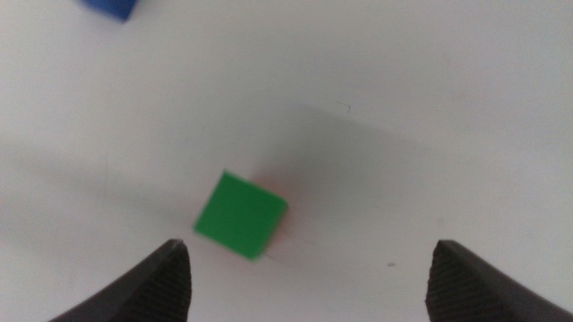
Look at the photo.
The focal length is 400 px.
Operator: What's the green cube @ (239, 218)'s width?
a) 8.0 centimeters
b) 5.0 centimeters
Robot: b
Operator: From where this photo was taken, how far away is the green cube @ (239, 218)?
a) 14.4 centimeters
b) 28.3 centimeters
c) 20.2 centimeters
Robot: b
